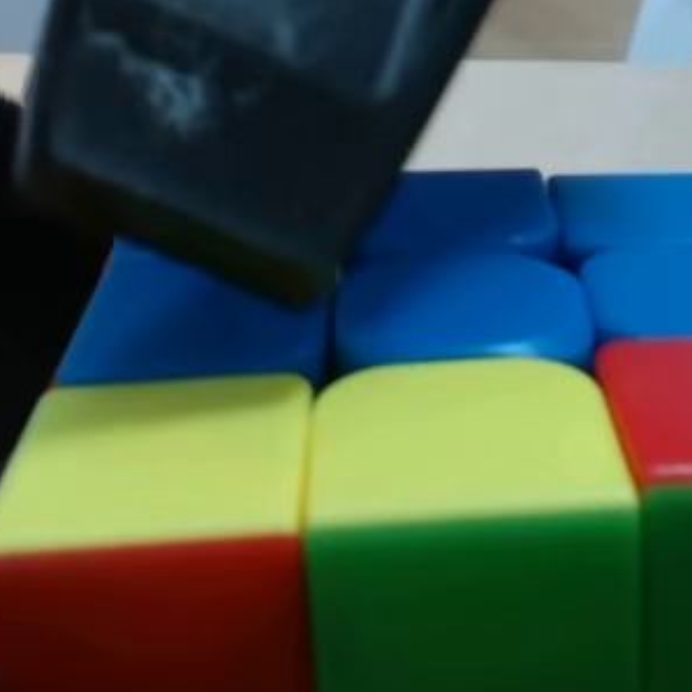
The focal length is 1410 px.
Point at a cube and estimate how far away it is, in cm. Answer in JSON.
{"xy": [473, 533], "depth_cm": 7.1}
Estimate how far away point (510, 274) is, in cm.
9.7
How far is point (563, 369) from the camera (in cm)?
8.5
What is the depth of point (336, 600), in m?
0.071
